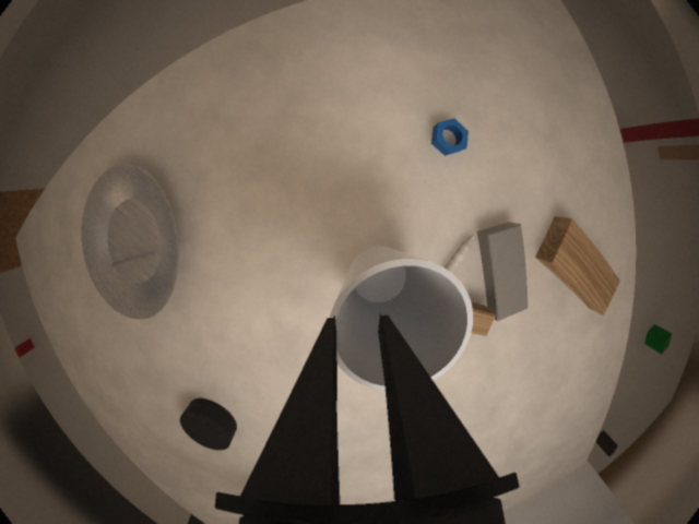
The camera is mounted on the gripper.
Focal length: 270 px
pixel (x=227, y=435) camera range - 223 mm
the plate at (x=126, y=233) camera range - 196 mm
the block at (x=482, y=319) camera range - 195 mm
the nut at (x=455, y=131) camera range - 181 mm
